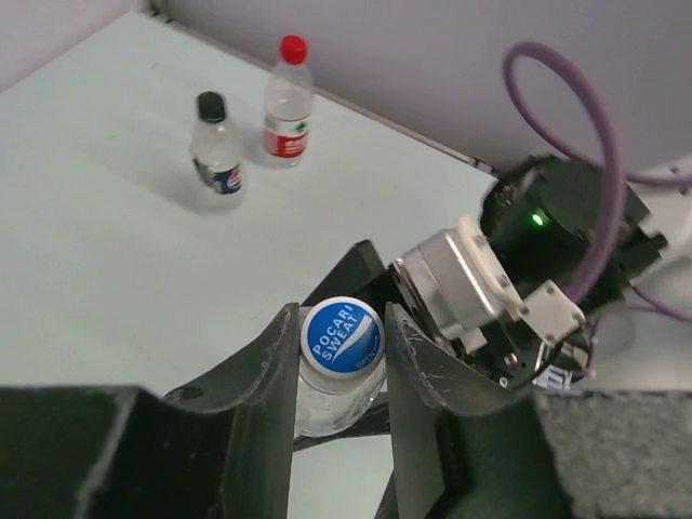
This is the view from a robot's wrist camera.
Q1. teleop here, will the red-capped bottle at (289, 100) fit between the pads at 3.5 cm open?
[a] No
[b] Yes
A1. [a]

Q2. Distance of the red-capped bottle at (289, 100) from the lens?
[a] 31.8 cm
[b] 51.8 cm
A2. [b]

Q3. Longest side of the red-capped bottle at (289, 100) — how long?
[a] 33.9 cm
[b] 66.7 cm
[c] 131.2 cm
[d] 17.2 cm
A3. [d]

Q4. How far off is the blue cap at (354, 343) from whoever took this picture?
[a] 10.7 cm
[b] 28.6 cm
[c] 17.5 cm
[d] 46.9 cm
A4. [a]

